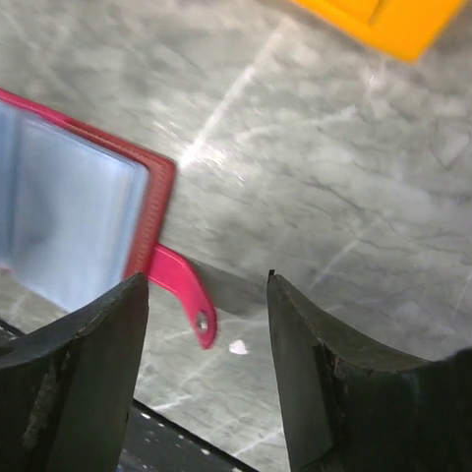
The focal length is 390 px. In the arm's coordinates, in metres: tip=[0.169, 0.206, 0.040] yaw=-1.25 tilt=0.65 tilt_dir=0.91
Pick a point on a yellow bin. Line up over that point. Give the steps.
Yellow bin: pixel (397, 27)
Going straight down, the gripper lands at: (234, 254)
Error right in the picture ≈ 0.056 m
Error up in the picture ≈ 0.084 m
Picture right, in the arm's axes = (cos(yaw), sin(yaw)) = (cos(-1.25), sin(-1.25)) = (0.315, -0.949)
Picture up, in the arm's axes = (-sin(yaw), cos(yaw)) = (0.949, 0.315)
Move = error right × picture right + error up × picture up = 0.056 × (0.315, -0.949) + 0.084 × (0.949, 0.315) = (0.097, -0.027) m
Target = tip + move = (0.169, 0.206) + (0.097, -0.027) = (0.266, 0.179) m
Length of the move = √(0.097² + (-0.027)²) = 0.101 m
Lined up to begin with (within 0.02 m)? 0.101 ≥ 0.02, so no
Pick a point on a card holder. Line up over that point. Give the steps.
Card holder: pixel (74, 197)
Going straight down, the gripper lands at: (234, 254)
Error right in the picture ≈ -0.083 m
Error up in the picture ≈ 0.020 m
Picture right, in the arm's axes = (cos(yaw), sin(yaw)) = (cos(-1.25), sin(-1.25)) = (0.315, -0.949)
Picture up, in the arm's axes = (-sin(yaw), cos(yaw)) = (0.949, 0.315)
Move = error right × picture right + error up × picture up = -0.083 × (0.315, -0.949) + 0.020 × (0.949, 0.315) = (-0.007, 0.085) m
Target = tip + move = (0.169, 0.206) + (-0.007, 0.085) = (0.162, 0.291) m
Length of the move = √((-0.007)² + 0.085²) = 0.085 m
Lined up to begin with (within 0.02 m)? 0.085 ≥ 0.02, so no
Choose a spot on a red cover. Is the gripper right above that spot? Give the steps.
Red cover: pixel (175, 274)
Going straight down, the gripper lands at: (234, 254)
Error right in the picture ≈ -0.029 m
Error up in the picture ≈ -0.015 m
Picture right, in the arm's axes = (cos(yaw), sin(yaw)) = (cos(-1.25), sin(-1.25)) = (0.315, -0.949)
Picture up, in the arm's axes = (-sin(yaw), cos(yaw)) = (0.949, 0.315)
Move = error right × picture right + error up × picture up = -0.029 × (0.315, -0.949) + (-0.015) × (0.949, 0.315) = (-0.023, 0.023) m
Target = tip + move = (0.169, 0.206) + (-0.023, 0.023) = (0.146, 0.229) m
Length of the move = √((-0.023)² + 0.023²) = 0.033 m
Lined up (within 0.02 m)? 0.033 ≥ 0.02, so no
